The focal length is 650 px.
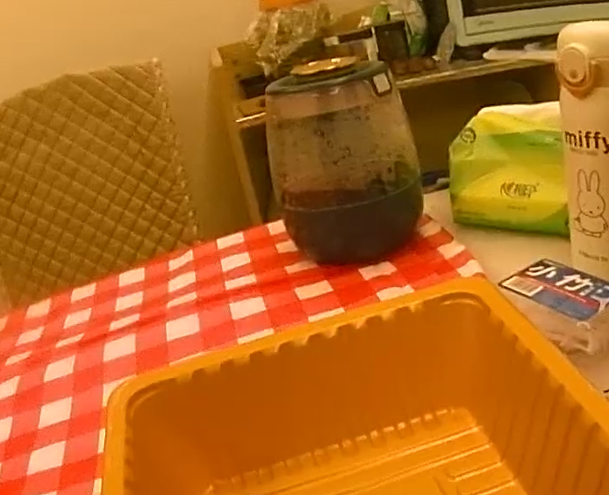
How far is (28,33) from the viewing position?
129.2 centimetres

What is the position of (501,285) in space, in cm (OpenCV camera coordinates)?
(12.8, 2.4, 41.6)

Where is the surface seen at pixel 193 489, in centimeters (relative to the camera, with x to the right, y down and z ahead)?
(-6.2, 12.6, 33.1)

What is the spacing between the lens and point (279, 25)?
1.200 meters

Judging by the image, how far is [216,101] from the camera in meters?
1.394

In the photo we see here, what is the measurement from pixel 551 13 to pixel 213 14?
0.683 m

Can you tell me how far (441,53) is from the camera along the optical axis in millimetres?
1176

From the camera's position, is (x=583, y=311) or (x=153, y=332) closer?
(x=583, y=311)

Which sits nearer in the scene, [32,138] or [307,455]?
[307,455]

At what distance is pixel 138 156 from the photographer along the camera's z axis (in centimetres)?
120.2

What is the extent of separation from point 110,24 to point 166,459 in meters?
1.205

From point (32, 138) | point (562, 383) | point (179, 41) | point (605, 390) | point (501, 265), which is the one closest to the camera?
point (562, 383)

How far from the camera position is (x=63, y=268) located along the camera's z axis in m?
1.220

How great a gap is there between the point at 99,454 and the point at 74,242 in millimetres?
882

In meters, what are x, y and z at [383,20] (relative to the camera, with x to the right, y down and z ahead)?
(0.150, -0.477, 1.311)

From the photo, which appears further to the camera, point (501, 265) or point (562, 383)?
point (501, 265)

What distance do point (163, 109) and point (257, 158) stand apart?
0.239 m

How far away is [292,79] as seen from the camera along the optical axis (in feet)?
1.793

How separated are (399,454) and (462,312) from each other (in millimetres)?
83

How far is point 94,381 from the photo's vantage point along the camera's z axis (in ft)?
1.587

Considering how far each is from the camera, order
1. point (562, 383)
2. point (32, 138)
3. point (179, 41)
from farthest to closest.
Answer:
point (179, 41) → point (32, 138) → point (562, 383)

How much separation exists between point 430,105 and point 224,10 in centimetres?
49.1

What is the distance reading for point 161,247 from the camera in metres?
1.243
